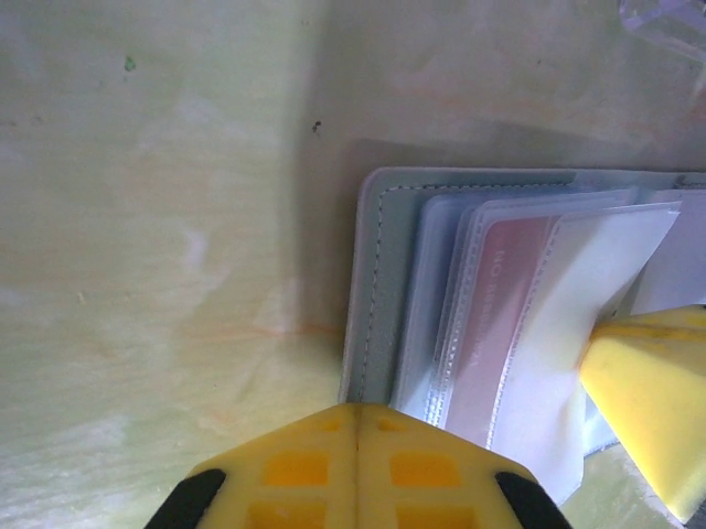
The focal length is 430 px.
(1) Is the red card at (496,320) most distant from the right or left edge of the photo?
Solution: Left
(2) Does the red card at (496,320) appear somewhere other than right of the photo's centre?
Solution: No
